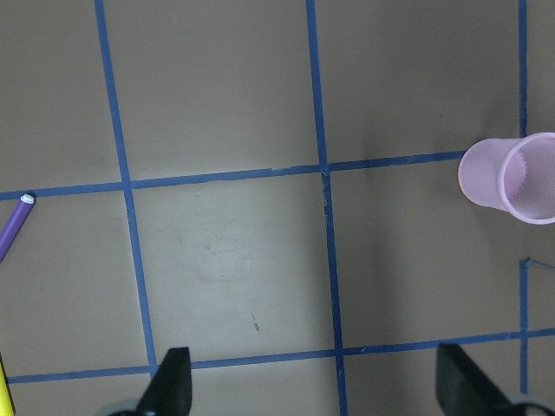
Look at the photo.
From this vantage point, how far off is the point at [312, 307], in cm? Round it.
51 cm.
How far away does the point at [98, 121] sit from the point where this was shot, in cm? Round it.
47 cm.
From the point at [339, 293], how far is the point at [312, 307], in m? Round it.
0.04 m.
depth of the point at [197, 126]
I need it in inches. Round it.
19 in.
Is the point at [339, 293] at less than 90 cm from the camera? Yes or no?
Yes.
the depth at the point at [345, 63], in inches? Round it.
18 in.
